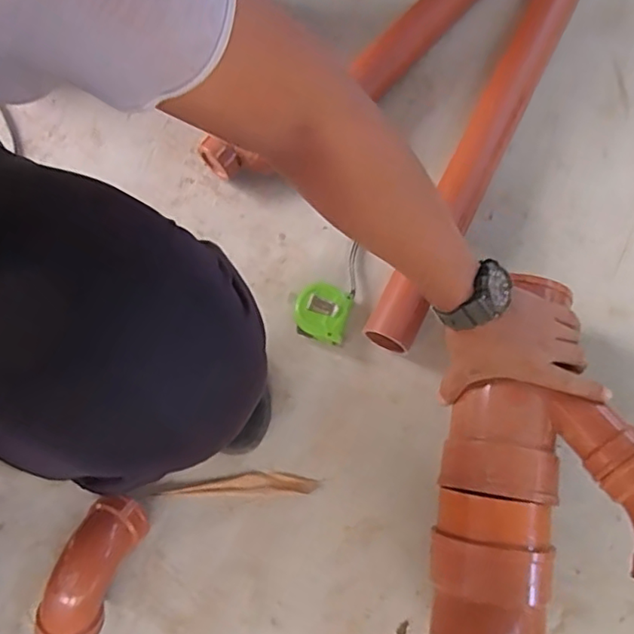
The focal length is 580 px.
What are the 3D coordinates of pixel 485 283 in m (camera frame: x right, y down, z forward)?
(0.146, -0.029, 0.501)

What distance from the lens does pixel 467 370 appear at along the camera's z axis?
1.818 feet

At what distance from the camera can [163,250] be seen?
12.11 inches

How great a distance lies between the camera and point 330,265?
708mm

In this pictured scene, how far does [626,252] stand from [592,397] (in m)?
0.246

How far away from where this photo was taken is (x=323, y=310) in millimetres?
660

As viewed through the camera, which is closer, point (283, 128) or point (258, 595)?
point (283, 128)

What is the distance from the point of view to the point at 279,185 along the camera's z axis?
2.396ft

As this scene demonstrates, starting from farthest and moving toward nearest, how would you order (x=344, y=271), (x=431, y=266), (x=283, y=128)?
(x=344, y=271) → (x=431, y=266) → (x=283, y=128)

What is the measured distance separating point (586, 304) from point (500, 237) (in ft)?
0.422

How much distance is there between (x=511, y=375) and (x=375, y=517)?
0.211 metres

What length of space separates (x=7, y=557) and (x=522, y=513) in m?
0.520

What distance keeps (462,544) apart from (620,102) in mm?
573

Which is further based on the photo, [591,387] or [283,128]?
[591,387]

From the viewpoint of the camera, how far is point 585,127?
71.9 cm

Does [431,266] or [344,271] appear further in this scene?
[344,271]

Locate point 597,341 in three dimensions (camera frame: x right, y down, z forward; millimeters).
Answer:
(329, 29, 683)

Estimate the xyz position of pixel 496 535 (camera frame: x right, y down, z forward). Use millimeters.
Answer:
(159, 194, 518)

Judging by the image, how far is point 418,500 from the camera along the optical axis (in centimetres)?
61.2

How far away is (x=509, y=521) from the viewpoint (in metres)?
0.520

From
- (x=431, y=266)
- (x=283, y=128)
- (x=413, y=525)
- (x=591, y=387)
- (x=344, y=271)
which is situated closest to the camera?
(x=283, y=128)

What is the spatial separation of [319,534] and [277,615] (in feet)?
0.294

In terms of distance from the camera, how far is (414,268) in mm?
479
